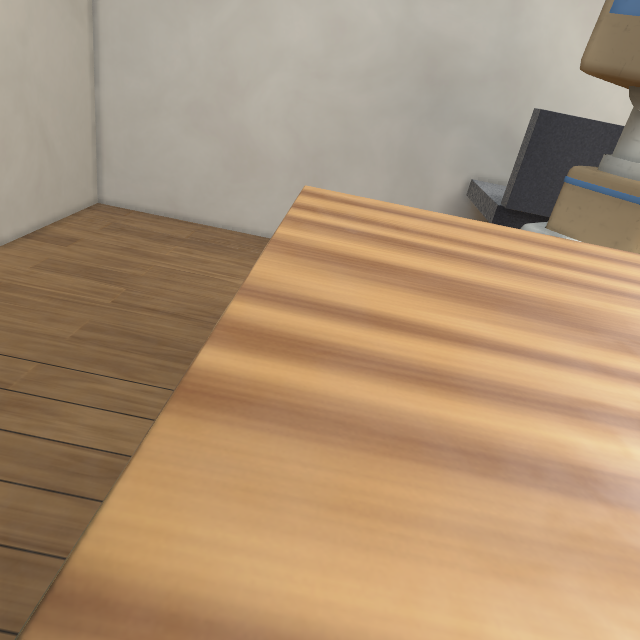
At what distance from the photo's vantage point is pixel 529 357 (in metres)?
0.248

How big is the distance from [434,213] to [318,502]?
0.419 m

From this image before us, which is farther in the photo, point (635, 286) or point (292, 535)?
point (635, 286)

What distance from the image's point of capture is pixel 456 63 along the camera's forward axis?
84.51 inches

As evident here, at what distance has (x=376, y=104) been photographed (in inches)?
88.56

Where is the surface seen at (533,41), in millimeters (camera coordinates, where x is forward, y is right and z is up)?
(2083, 917, 1196)

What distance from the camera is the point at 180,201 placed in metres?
2.541

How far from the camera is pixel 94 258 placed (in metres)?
1.965

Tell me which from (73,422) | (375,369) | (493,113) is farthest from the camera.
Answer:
(493,113)

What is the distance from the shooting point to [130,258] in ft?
6.655

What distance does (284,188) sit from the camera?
246.0 cm

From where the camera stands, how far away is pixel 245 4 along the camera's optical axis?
212.3cm

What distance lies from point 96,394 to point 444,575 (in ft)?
4.190

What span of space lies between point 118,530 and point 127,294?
1.754 m

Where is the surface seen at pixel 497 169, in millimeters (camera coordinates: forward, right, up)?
(2324, 851, 721)

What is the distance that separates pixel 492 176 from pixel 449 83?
475 mm

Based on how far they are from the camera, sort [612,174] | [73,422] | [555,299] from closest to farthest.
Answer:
[555,299] < [612,174] < [73,422]

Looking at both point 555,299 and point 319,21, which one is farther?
point 319,21

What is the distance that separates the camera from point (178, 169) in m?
2.468

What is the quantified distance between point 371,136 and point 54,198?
1.489 m

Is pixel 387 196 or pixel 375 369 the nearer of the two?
pixel 375 369

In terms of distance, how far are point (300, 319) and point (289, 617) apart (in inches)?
5.77

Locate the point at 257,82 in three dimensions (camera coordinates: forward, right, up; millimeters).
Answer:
(2256, -291, 1105)
